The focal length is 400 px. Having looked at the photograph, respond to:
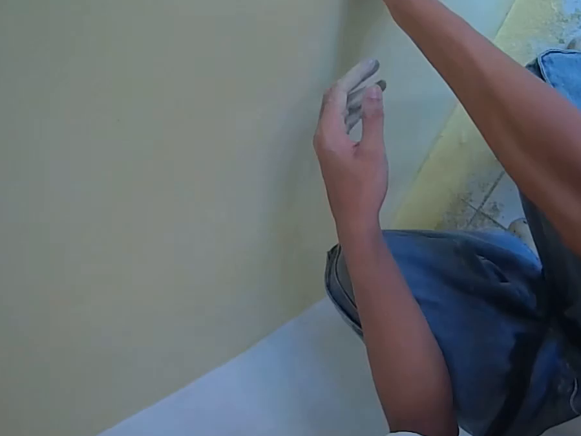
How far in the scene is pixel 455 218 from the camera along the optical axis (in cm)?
99.5

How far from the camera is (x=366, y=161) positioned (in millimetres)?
364

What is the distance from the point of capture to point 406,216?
1099mm

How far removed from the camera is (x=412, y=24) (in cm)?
32.4

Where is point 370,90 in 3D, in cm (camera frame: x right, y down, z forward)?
(7.7, -12.5, 36.9)

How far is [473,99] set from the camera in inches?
11.69

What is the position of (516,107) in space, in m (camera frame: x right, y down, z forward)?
(0.169, -0.082, 0.255)

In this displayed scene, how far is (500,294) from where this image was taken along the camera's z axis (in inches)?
18.38

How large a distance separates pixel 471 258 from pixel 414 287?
92 mm

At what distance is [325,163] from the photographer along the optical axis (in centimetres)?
38.3

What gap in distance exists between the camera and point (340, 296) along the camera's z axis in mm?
467

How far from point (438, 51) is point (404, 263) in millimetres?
247

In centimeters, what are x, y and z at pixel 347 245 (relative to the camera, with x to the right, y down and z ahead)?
(5.6, 2.8, 39.2)

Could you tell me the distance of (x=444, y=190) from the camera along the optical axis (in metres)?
0.992
